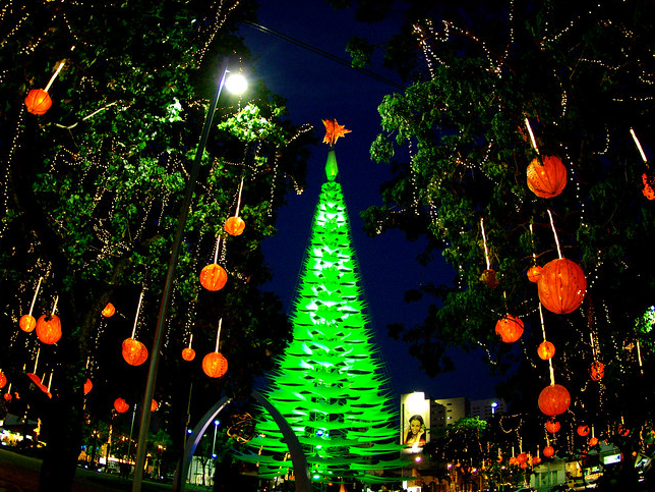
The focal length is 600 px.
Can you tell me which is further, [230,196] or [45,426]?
[230,196]

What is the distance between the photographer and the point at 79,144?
10.1 metres

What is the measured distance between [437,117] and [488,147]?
1341 mm

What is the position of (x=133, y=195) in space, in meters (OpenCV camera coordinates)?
(-3.73, -0.98, 11.31)

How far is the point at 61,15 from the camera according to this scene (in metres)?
8.89

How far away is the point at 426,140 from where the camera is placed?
534 inches

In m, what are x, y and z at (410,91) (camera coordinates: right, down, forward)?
(1.84, -3.45, 13.44)

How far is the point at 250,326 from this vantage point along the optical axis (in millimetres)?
16386

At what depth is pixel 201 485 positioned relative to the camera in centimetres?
3985

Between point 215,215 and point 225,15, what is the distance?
4.67m

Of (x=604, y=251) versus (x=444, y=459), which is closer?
(x=604, y=251)

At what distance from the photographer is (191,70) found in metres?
11.8

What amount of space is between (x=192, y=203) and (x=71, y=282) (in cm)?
296

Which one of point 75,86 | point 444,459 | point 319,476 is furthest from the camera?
point 444,459

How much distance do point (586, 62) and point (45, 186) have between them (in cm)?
932

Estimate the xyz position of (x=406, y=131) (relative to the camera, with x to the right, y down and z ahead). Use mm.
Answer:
(1781, -2587, 13676)

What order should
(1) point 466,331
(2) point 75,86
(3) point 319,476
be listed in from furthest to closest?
(3) point 319,476 → (1) point 466,331 → (2) point 75,86

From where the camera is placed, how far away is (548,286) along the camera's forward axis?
776cm

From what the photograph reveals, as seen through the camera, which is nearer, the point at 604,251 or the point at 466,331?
the point at 604,251

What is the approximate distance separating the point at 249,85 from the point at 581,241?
322 inches

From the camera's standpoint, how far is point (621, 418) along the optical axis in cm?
2801

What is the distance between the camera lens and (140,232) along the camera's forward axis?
11.8 meters

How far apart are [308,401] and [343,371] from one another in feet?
6.60
